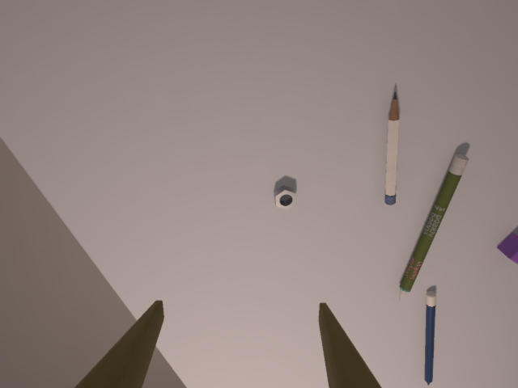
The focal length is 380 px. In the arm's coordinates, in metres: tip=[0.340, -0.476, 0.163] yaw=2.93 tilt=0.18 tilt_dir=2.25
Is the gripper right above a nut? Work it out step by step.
Nut: pixel (287, 202)
Going straight down, the gripper lands at: (224, 166)
Gap right in the picture: about 0.049 m
Gap up in the picture: about -0.031 m
Picture right, in the arm's axes = (cos(yaw), sin(yaw)) = (cos(2.93), sin(2.93)) = (-0.978, 0.210)
Picture up, in the arm's axes = (-sin(yaw), cos(yaw)) = (-0.210, -0.978)
Move = gap right * picture right + gap up * picture up = 0.049 * (-0.978, 0.210) + (-0.031) * (-0.210, -0.978) = (-0.041, 0.041) m
New position = tip + move = (0.340, -0.476) + (-0.041, 0.041) = (0.299, -0.435) m
Distance to move = sqrt((-0.041)^2 + 0.041^2) = 0.058 m
Lined up (within 0.02 m)? 0.058 >= 0.02, so no
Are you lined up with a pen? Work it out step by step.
Pen: pixel (433, 222)
Going straight down, the gripper lands at: (224, 166)
Gap right in the picture: about 0.174 m
Gap up in the picture: about -0.056 m
Picture right, in the arm's axes = (cos(yaw), sin(yaw)) = (cos(2.93), sin(2.93)) = (-0.978, 0.210)
Picture up, in the arm's axes = (-sin(yaw), cos(yaw)) = (-0.210, -0.978)
Move = gap right * picture right + gap up * picture up = 0.174 * (-0.978, 0.210) + (-0.056) * (-0.210, -0.978) = (-0.158, 0.091) m
New position = tip + move = (0.340, -0.476) + (-0.158, 0.091) = (0.182, -0.385) m
Distance to move = sqrt((-0.158)^2 + 0.091^2) = 0.182 m
Lined up (within 0.02 m)? 0.182 >= 0.02, so no
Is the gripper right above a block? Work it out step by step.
Block: pixel (510, 247)
Going straight down, the gripper lands at: (224, 166)
Gap right in the picture: about 0.253 m
Gap up in the picture: about -0.088 m
Picture right, in the arm's axes = (cos(yaw), sin(yaw)) = (cos(2.93), sin(2.93)) = (-0.978, 0.210)
Picture up, in the arm's axes = (-sin(yaw), cos(yaw)) = (-0.210, -0.978)
Move = gap right * picture right + gap up * picture up = 0.253 * (-0.978, 0.210) + (-0.088) * (-0.210, -0.978) = (-0.229, 0.139) m
New position = tip + move = (0.340, -0.476) + (-0.229, 0.139) = (0.111, -0.337) m
Distance to move = sqrt((-0.229)^2 + 0.139^2) = 0.268 m
Lined up (within 0.02 m)? 0.268 >= 0.02, so no
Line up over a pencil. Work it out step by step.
Pencil: pixel (392, 153)
Going straight down, the gripper lands at: (224, 166)
Gap right in the picture: about 0.126 m
Gap up in the picture: about 0.009 m
Picture right, in the arm's axes = (cos(yaw), sin(yaw)) = (cos(2.93), sin(2.93)) = (-0.978, 0.210)
Picture up, in the arm's axes = (-sin(yaw), cos(yaw)) = (-0.210, -0.978)
Move = gap right * picture right + gap up * picture up = 0.126 * (-0.978, 0.210) + 0.009 * (-0.210, -0.978) = (-0.125, 0.018) m
New position = tip + move = (0.340, -0.476) + (-0.125, 0.018) = (0.215, -0.458) m
Distance to move = sqrt((-0.125)^2 + 0.018^2) = 0.126 m
Already lined up (within 0.02 m)? 0.126 >= 0.02, so no
